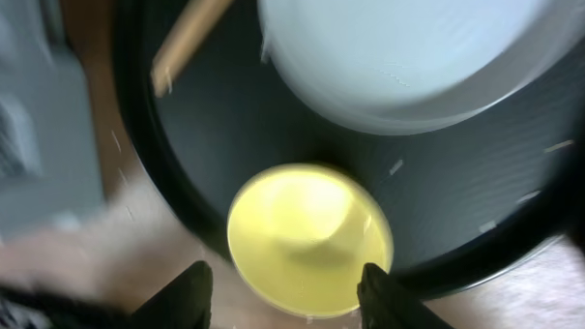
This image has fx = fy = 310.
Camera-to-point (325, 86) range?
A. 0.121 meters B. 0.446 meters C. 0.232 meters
C
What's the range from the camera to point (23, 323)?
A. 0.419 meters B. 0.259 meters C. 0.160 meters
A
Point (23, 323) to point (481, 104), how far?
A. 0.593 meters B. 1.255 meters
A
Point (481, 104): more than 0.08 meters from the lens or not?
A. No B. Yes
B
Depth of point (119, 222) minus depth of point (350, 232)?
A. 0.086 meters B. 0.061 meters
A
